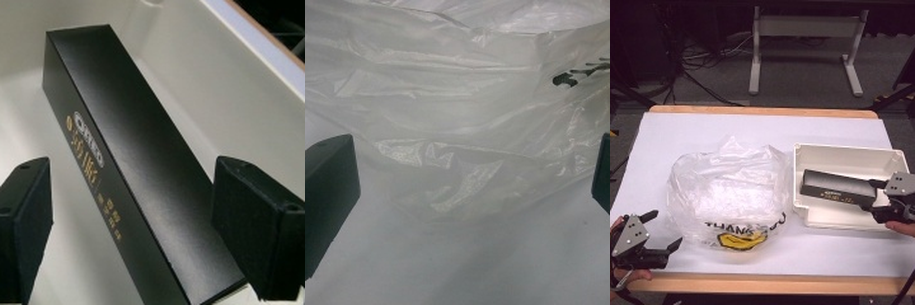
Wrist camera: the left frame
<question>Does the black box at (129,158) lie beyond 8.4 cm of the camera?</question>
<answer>Yes.</answer>
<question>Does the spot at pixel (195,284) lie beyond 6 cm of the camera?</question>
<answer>Yes.</answer>
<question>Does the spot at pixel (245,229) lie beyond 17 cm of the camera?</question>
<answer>No.</answer>
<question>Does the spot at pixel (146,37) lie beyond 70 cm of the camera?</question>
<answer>No.</answer>
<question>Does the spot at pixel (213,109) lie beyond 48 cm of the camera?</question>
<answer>No.</answer>
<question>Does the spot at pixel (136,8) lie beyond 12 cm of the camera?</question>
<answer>Yes.</answer>
